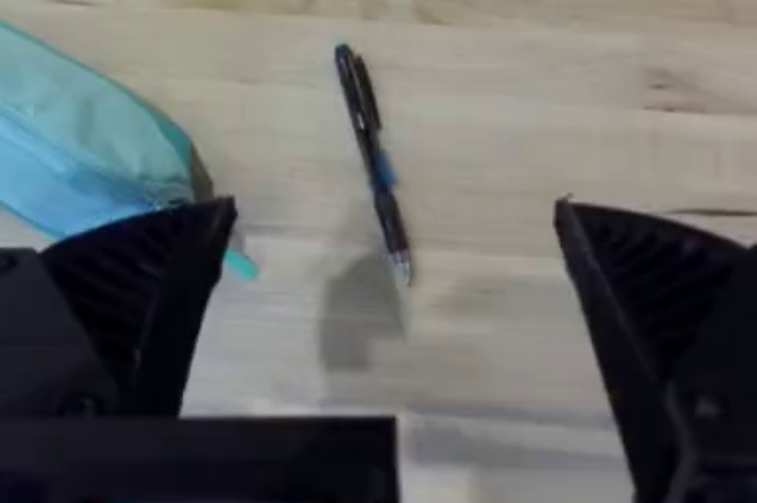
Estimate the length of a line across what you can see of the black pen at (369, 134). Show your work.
Physical size ≈ 14.5 cm
Endpoints: (345, 45), (410, 283)
Apparent size = sqrt((410 - 345)^2 + (283 - 45)^2) = 247 px
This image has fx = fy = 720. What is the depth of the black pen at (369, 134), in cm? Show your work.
Distance from the camera = focal length * physical size / apparent size = 720 * 14.5 / 247 = 42.3 cm
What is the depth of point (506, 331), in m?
0.397
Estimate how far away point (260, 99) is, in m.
0.432
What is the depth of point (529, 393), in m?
0.389
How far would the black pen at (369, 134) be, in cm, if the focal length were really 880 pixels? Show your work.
Distance from the camera = focal length * physical size / apparent size = 880 * 14.5 / 247 = 51.7 cm
